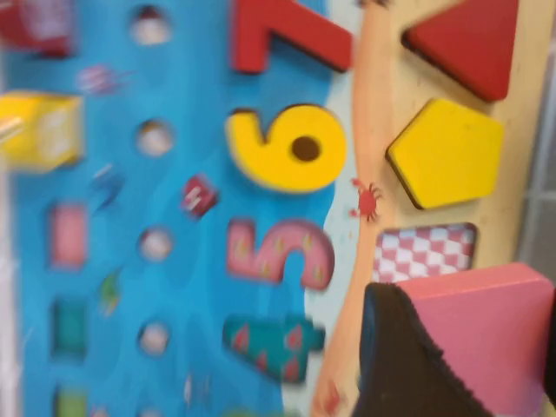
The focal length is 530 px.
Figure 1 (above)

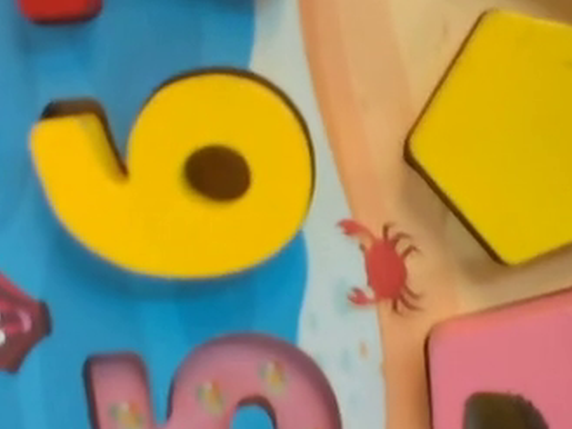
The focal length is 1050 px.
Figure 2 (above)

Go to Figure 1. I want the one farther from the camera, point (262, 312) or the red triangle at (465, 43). point (262, 312)
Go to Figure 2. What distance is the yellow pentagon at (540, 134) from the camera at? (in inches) 5.7 in
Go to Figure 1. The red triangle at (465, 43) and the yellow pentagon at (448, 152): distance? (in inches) 1.3 in
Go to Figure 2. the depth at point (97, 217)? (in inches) 6.0 in
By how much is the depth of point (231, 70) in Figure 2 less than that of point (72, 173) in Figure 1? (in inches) 1.2 in
